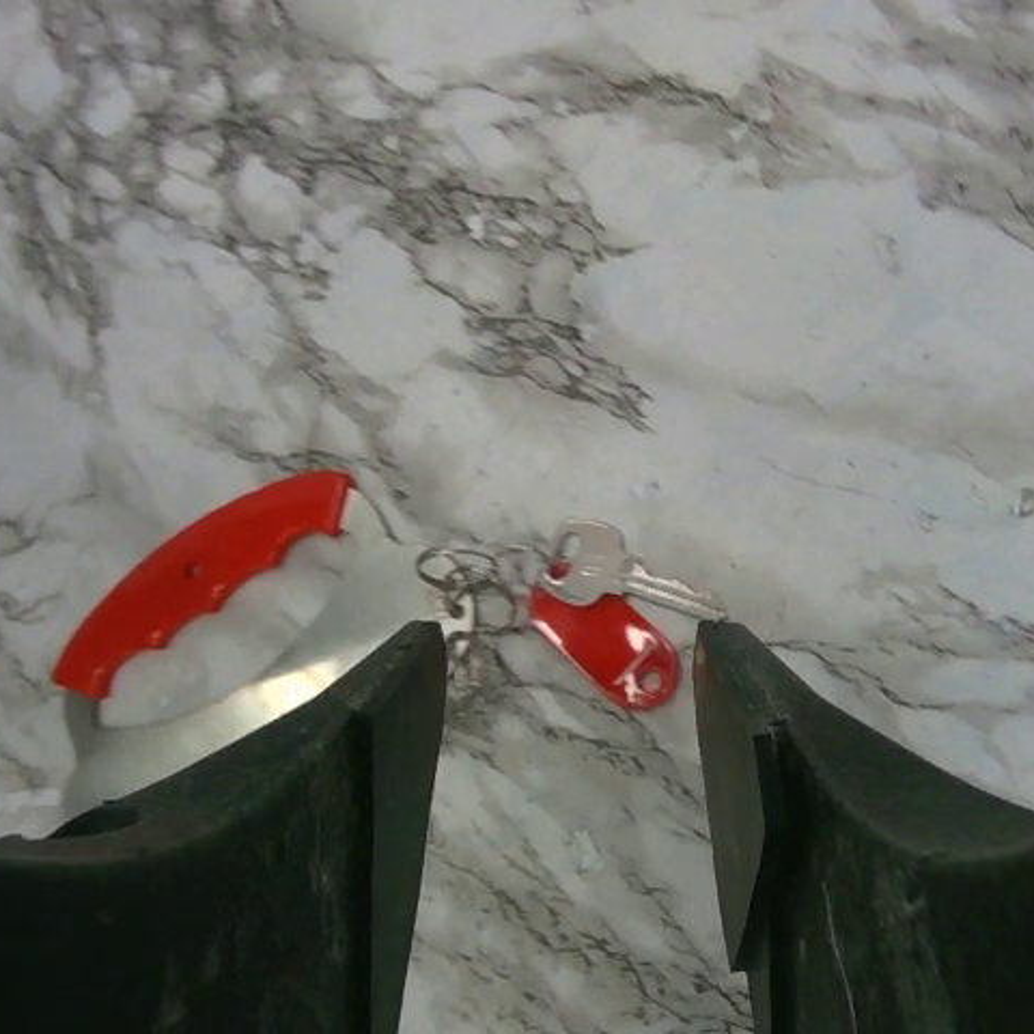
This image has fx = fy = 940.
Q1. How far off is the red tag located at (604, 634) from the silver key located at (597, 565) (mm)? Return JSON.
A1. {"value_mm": 19}

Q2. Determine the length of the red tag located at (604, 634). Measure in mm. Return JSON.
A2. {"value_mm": 38}

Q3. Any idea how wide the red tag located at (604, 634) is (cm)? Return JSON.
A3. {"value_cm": 2}

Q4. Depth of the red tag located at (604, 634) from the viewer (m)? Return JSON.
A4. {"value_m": 0.26}

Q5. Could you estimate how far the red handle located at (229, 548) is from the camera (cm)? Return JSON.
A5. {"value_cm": 29}

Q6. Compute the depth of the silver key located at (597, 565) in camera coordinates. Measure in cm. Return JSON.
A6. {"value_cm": 26}

